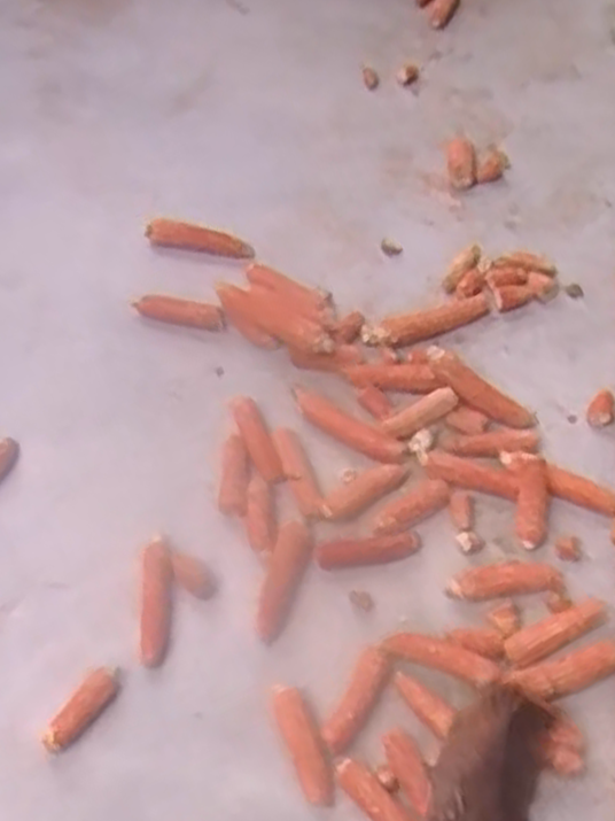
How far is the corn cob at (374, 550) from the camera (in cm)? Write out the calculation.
Edge pixels: (314, 555), (421, 545)
Actual span ≈ 14.1 cm
Span in the image = √((421 − 314)² + (555 − 545)²) = 107 px
Focal length ≈ 920 px
Distance from the camera = focal length × actual span / span in the image = 920 × 14.1 / 107 = 121.2 cm
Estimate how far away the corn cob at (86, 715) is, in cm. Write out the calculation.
Edge pixels: (115, 669), (48, 751)
Actual span ≈ 13.3 cm
Span in the image = √((115 − 48)² + (751 − 669)²) = 106 px
Distance from the camera = focal length × actual span / span in the image = 920 × 13.3 / 106 = 115.4 cm
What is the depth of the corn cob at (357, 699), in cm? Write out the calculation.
Edge pixels: (384, 648), (330, 752)
Actual span ≈ 14.6 cm
Span in the image = √((384 − 330)² + (752 − 648)²) = 117 px
Distance from the camera = focal length × actual span / span in the image = 920 × 14.6 / 117 = 114.8 cm
